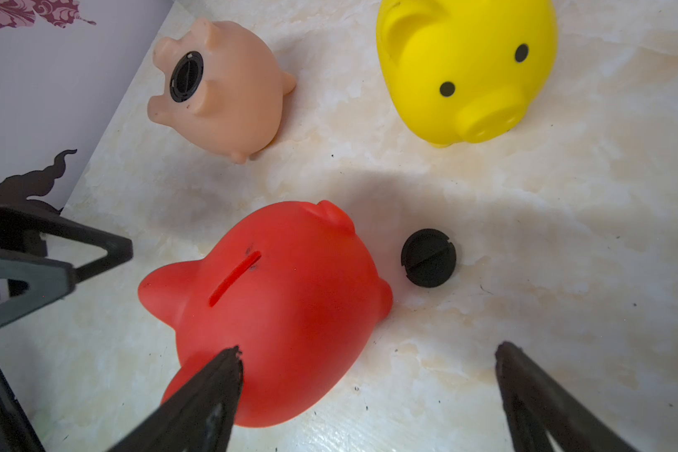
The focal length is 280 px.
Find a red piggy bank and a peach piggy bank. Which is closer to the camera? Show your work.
Red piggy bank: at (287, 293), depth ≈ 11.9 cm
Peach piggy bank: at (226, 83), depth ≈ 23.4 cm
Compare the depths: 11.9 < 23.4
Answer: red piggy bank
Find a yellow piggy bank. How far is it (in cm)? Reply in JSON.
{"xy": [467, 28], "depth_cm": 13.5}
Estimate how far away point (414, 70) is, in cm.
15.1
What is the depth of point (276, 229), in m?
0.139
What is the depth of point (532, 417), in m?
0.080
